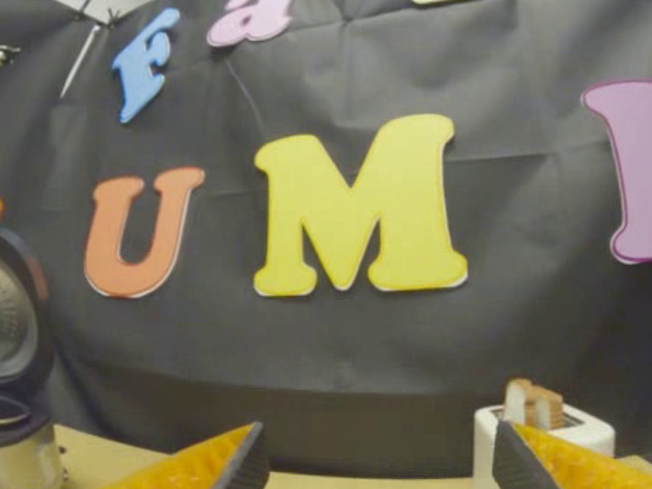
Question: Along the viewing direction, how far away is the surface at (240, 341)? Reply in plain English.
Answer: 748 mm or so.

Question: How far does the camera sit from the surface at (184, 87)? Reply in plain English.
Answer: The camera is 968 mm from the surface at (184, 87).

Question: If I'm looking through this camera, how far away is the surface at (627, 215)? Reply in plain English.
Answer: Close to 550 mm.

